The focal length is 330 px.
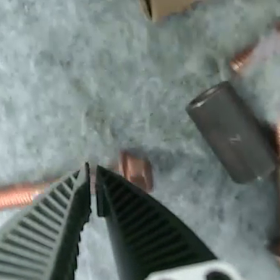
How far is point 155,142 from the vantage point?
148 mm

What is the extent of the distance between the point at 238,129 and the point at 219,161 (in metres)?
0.020

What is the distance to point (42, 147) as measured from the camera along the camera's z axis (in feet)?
0.520

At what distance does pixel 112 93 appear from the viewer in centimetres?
14.8

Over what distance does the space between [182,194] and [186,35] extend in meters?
0.070

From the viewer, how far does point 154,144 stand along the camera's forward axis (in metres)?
0.148

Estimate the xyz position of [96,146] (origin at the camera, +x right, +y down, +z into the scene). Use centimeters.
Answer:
(-2.0, 0.3, 15.3)

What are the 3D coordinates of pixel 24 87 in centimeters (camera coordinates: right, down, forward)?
(-5.6, -2.6, 15.7)

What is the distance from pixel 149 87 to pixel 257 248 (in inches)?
3.36

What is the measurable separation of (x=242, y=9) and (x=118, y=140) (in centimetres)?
7.6

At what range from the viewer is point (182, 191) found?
0.149 metres

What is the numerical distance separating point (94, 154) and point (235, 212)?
69 mm

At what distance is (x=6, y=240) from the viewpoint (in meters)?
0.089

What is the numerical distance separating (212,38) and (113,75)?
0.149 feet

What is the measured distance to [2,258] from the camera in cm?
8.4

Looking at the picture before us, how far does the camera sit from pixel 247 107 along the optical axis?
13.3cm

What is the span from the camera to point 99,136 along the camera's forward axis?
0.152 m

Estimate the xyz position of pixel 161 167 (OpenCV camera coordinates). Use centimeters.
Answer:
(1.0, 1.2, 14.8)
